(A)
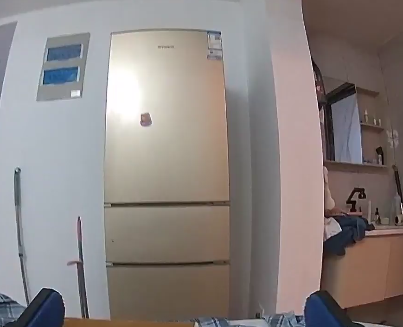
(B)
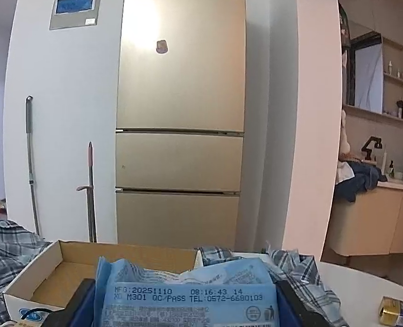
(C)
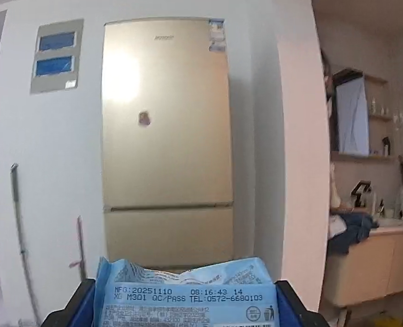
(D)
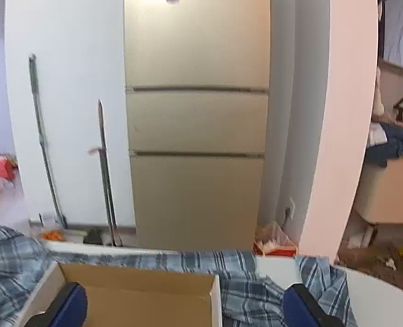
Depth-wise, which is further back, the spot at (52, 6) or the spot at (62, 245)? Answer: the spot at (52, 6)
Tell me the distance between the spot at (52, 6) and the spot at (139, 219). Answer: 4.3 feet
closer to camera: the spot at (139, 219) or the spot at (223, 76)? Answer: the spot at (223, 76)
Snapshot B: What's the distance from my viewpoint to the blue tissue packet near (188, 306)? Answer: 0.3 feet
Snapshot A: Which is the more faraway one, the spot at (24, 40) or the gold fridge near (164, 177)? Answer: the spot at (24, 40)
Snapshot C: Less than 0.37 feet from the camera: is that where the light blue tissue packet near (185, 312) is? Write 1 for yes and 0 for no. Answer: 1
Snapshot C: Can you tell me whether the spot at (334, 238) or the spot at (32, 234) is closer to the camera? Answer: the spot at (334, 238)
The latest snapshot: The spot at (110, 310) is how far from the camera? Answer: 1.1 feet
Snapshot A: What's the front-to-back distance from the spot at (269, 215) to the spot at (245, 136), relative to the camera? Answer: 1.2 feet
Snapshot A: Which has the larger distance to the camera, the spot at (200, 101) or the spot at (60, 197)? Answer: the spot at (60, 197)
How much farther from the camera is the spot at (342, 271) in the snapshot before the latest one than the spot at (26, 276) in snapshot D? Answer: 2.8 feet
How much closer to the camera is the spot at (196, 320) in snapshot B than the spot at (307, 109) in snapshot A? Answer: 4.1 feet
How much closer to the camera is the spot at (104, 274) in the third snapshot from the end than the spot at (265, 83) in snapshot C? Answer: 4.5 feet
